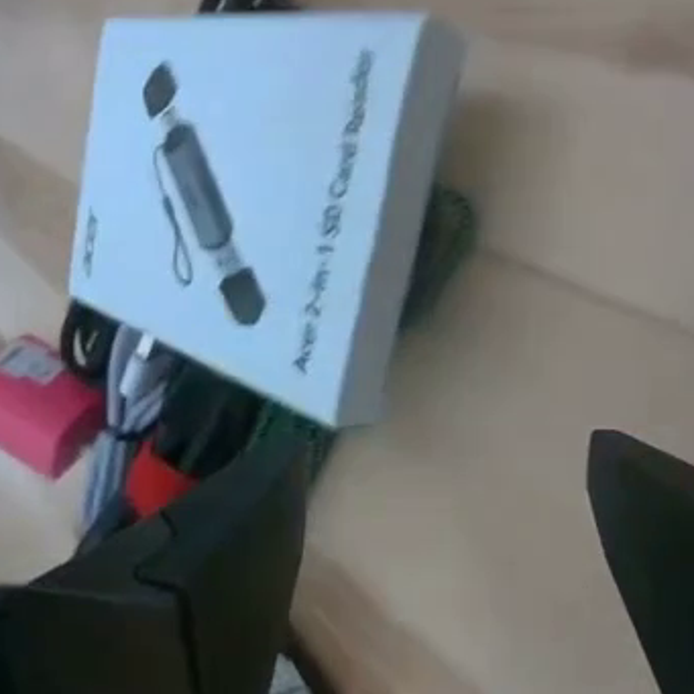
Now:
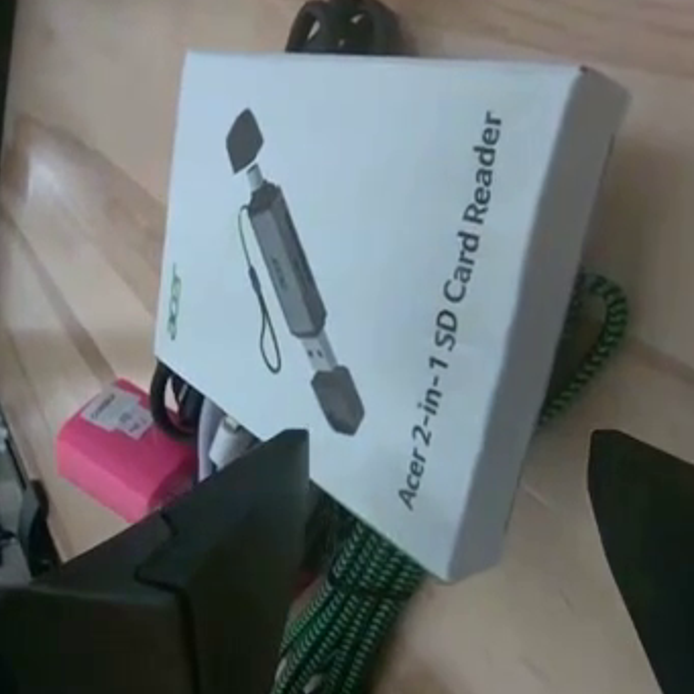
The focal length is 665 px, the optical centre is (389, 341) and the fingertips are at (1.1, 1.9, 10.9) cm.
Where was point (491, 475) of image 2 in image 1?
[369, 336]
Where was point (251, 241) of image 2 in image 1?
[166, 174]
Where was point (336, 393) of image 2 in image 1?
[241, 292]
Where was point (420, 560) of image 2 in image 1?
[313, 416]
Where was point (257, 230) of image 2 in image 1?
[171, 164]
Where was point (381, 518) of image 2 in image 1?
[280, 387]
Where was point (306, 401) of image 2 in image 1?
[215, 306]
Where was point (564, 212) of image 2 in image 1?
[420, 124]
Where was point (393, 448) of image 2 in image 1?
[289, 327]
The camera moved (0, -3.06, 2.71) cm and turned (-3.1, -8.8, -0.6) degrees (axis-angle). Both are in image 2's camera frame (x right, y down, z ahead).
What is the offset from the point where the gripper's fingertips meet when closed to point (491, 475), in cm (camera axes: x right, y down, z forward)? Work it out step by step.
Match in image 1: (369, 336)
Lens distortion: small
With the camera's turn undone = (369, 336) rotated by (3.1, 8.8, 0.6) degrees = (472, 300)
Parallax in y = 300 - 475 = -175 px
Pixels from centre = 300 - 341 = -41 px
Depth = (focal length * move down - pixels from centre * move ahead) / parallax = (665 * (-3.06) - (-41) * 2.71) / (-175) = (-2034.9 - (-111.11)) / (-175) = -1923.79 / (-175) = 11.0 cm
Right of the camera = (x - centre x) * depth / focal length = (491 - 389) * 11.0 / 665 = 1.7 cm
Down from the camera = (y - centre y) * depth / focal length = (475 - 341) * 11.0 / 665 = 2.2 cm
Offset = (right, down, depth) - fingertips = (1.7, 2.2, 11.0) - (1.1, 1.9, 10.9) = (0.6, 0.3, 0.1) cm
Is that point where the fingertips would close? yes
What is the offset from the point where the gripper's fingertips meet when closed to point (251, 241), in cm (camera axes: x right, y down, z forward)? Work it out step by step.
Match in image 1: (166, 174)
Lens distortion: small
With the camera's turn undone = (166, 174) rotated by (3.1, 8.8, 0.6) degrees = (274, 141)
Parallax in y = 141 - 241 = -100 px
Pixels from centre = 141 - 341 = -200 px
Depth = (focal length * move down - pixels from centre * move ahead) / parallax = (665 * (-3.06) - (-200) * 2.71) / (-100) = (-2034.9 - (-542)) / (-100) = -1492.9 / (-100) = 14.9 cm
Right of the camera = (x - centre x) * depth / focal length = (251 - 389) * 14.9 / 665 = -3.1 cm
Down from the camera = (y - centre y) * depth / focal length = (241 - 341) * 14.9 / 665 = -2.2 cm
Offset = (right, down, depth) - fingertips = (-3.1, -2.2, 14.9) - (1.1, 1.9, 10.9) = (-4.2, -4.1, 4.0) cm
Is that point where the fingertips would close? no
